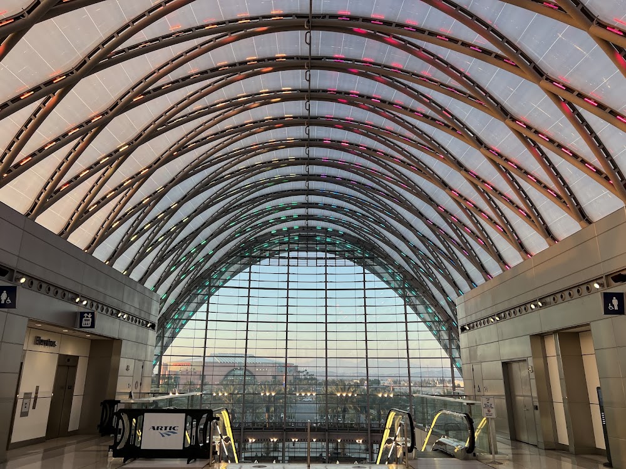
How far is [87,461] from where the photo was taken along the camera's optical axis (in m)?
13.4

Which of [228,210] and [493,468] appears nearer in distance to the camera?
[493,468]

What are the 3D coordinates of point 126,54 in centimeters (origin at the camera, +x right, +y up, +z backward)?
(-623, 604, -1476)

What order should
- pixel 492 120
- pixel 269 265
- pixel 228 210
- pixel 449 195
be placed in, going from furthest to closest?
pixel 269 265
pixel 228 210
pixel 449 195
pixel 492 120

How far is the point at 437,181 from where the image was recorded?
25109 mm

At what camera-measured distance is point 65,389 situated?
70.3ft

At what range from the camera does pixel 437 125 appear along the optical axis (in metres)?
20.5

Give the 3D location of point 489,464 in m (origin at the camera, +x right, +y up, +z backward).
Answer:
(5.38, -7.04, -13.46)

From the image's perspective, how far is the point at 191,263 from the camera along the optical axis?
1544 inches

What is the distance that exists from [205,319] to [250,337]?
4849mm

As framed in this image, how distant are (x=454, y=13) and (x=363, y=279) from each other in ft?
111

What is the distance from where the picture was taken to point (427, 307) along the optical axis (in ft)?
144

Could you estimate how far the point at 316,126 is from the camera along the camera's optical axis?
27172 mm

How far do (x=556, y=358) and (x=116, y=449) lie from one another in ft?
57.3

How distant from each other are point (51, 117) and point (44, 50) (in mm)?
2957

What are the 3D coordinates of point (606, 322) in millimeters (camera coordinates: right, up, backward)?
(10025, -3000, -15047)

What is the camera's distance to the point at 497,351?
24406 mm

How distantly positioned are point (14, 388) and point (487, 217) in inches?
889

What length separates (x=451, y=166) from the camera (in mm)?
22375

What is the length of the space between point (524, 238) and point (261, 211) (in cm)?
2538

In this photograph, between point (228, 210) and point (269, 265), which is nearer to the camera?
point (228, 210)

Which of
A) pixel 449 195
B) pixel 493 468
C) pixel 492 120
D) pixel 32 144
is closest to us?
pixel 493 468

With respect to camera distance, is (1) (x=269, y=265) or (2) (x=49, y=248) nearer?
(2) (x=49, y=248)
